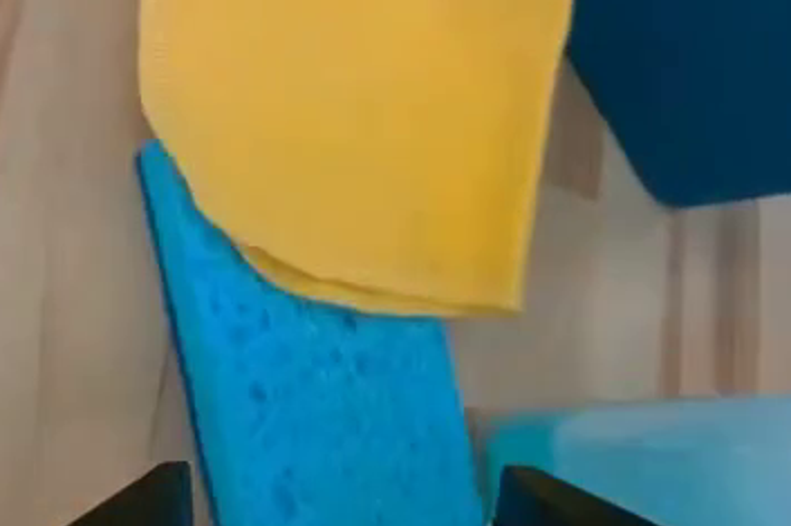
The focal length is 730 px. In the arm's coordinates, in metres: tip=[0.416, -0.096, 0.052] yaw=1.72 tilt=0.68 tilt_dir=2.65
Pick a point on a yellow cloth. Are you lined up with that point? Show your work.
Yellow cloth: pixel (346, 74)
Where the gripper would land if lowered vertically: (245, 496)
Error right in the picture ≈ 0.017 m
Error up in the picture ≈ 0.093 m
Picture right, in the arm's axes = (cos(yaw), sin(yaw)) = (cos(1.72), sin(1.72)) = (-0.149, 0.989)
Picture up, in the arm's axes = (-sin(yaw), cos(yaw)) = (-0.989, -0.149)
Move = error right · picture right + error up · picture up = 0.017 · (-0.149, 0.989) + 0.093 · (-0.989, -0.149) = (-0.095, 0.003) m
Goal = tip + move = (0.416, -0.096) + (-0.095, 0.003) = (0.321, -0.093) m
Distance to move = √((-0.095)² + 0.003²) = 0.095 m
Lined up (within 0.02 m)? 0.095 ≥ 0.02, so no
